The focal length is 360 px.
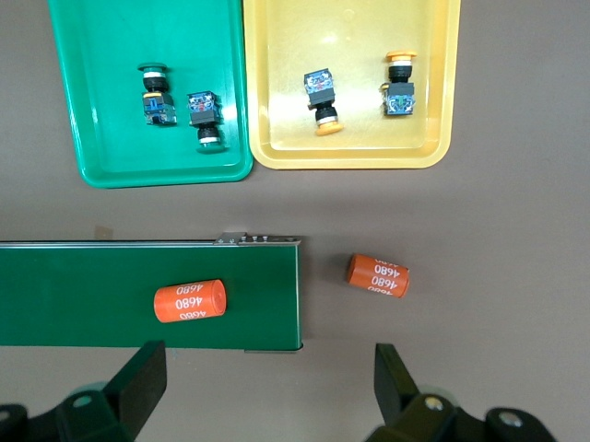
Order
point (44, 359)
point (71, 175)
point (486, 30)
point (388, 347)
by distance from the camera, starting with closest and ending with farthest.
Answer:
1. point (388, 347)
2. point (486, 30)
3. point (71, 175)
4. point (44, 359)

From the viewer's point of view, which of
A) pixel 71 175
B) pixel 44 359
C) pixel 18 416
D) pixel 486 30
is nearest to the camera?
pixel 18 416

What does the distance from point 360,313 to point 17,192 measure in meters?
0.56

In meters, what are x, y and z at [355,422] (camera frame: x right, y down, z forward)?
(0.097, 0.334, 0.593)

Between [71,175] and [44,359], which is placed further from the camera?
[44,359]

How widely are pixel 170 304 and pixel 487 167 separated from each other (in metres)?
0.47

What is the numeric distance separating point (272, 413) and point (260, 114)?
0.48 metres

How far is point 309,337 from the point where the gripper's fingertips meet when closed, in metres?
0.42

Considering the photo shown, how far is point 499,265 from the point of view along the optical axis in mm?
522

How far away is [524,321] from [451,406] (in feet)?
1.76

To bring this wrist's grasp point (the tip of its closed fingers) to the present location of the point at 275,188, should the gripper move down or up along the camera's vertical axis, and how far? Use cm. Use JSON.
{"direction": "up", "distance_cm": 11.0}

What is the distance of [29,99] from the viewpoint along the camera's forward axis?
0.52 metres

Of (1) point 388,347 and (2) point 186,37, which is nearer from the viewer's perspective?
(1) point 388,347

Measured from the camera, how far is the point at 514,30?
0.46 m

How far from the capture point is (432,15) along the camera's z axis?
1.493 ft

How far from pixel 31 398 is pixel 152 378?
2.243ft

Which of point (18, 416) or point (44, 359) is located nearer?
point (18, 416)

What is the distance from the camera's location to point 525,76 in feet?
1.53

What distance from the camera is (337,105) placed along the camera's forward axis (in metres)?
0.49

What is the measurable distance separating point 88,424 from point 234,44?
475 mm

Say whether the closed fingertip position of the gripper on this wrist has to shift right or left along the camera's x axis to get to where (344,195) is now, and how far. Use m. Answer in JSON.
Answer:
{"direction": "right", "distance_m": 0.078}

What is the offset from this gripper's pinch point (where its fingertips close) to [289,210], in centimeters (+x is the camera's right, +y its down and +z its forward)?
(-0.2, -7.8, 36.1)

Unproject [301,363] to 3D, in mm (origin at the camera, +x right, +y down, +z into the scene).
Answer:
(7, 228, 576)

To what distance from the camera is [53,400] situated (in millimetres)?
620

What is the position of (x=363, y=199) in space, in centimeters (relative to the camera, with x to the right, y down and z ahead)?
(9.5, -3.4, 51.5)

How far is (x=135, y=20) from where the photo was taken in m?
0.48

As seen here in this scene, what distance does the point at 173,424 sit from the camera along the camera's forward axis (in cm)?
61.6
